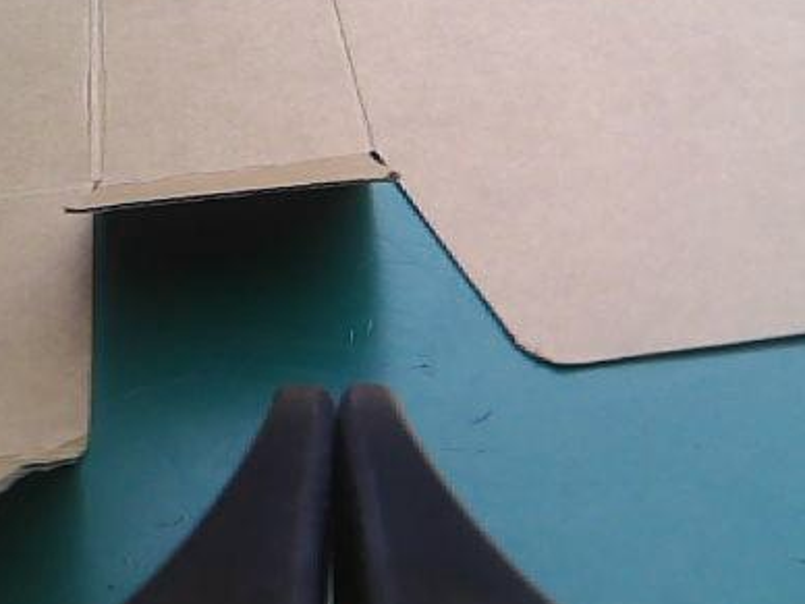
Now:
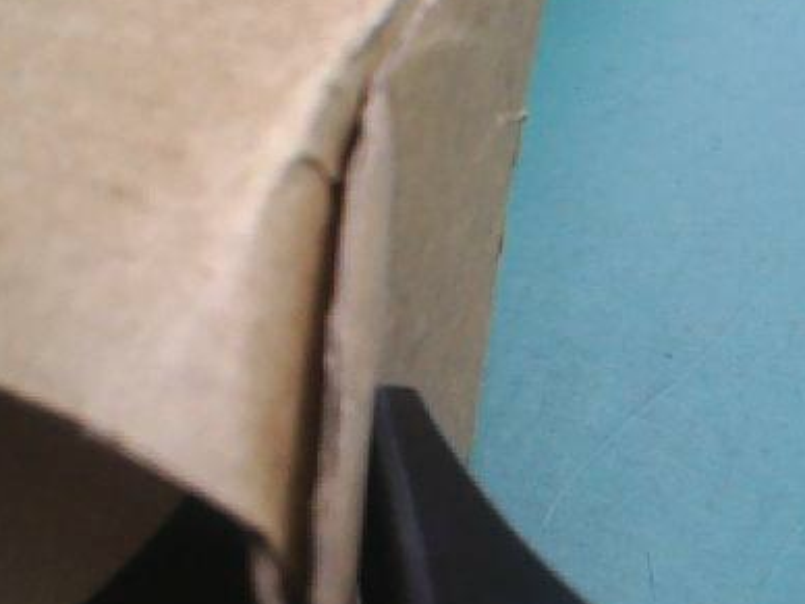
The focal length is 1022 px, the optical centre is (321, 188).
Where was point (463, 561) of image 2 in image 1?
on the gripper
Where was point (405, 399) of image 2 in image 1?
on the gripper
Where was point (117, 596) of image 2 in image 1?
on the gripper
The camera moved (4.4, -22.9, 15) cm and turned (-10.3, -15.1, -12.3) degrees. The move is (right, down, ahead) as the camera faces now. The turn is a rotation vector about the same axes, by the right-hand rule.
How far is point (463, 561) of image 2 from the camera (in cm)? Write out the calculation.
Same point in image 1: it moves with the camera, so can't triangulate
Estimated depth: about 8.2 cm
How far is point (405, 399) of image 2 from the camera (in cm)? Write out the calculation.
Same point in image 1: it moves with the camera, so can't triangulate
Estimated depth: about 11.3 cm
